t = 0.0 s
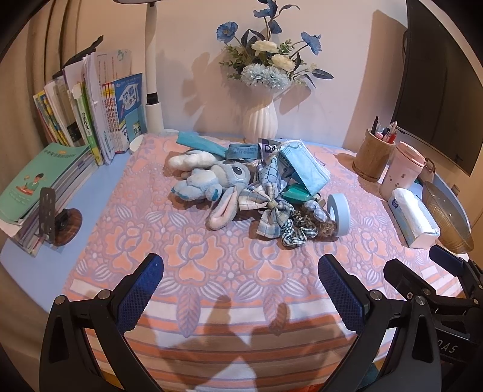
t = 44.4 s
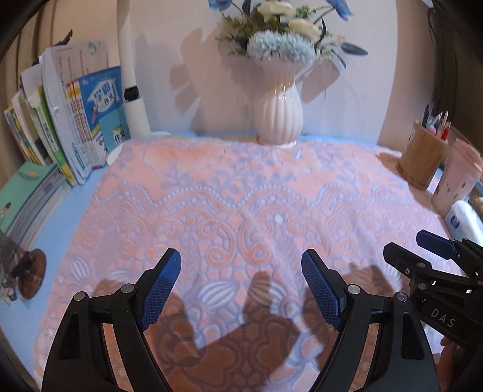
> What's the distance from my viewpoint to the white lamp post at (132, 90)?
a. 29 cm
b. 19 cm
a
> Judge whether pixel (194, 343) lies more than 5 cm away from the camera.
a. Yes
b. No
a
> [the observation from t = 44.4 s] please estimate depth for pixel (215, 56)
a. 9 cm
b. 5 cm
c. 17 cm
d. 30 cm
d
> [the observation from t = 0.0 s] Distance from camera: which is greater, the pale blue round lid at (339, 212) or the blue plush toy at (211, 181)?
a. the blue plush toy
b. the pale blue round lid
a
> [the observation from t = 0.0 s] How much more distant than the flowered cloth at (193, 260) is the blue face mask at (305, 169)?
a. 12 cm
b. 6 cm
b
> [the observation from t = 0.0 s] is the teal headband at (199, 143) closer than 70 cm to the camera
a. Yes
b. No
a
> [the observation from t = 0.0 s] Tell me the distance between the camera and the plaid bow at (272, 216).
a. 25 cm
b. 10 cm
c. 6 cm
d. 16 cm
a
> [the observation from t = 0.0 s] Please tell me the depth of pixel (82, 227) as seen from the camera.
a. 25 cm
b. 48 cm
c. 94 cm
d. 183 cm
a
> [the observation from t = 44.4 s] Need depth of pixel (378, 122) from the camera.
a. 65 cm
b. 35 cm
b
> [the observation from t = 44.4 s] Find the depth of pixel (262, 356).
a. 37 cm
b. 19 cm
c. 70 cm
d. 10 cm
d
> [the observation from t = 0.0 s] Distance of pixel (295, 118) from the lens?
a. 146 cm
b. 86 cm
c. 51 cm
c
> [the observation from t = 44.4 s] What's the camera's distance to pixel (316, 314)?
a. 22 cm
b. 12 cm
b
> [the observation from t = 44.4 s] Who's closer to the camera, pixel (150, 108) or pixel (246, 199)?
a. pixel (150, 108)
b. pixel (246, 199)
b
